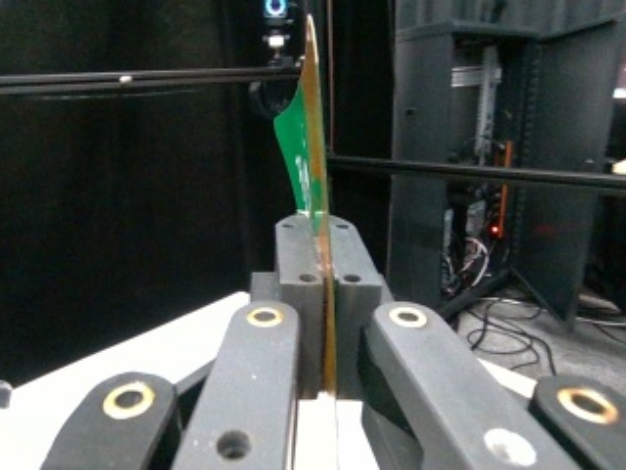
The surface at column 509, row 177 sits 3.5ft from the camera.
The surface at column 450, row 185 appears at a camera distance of 6.5ft.
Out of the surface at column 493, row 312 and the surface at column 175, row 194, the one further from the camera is the surface at column 493, row 312.
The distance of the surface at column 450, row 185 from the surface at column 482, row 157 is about 0.6ft.
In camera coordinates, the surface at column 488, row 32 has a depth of 4.9ft.
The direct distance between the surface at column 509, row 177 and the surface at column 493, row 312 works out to 3.3ft.
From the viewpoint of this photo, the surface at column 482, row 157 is 6.5ft away.
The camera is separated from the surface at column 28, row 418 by 1.4ft.
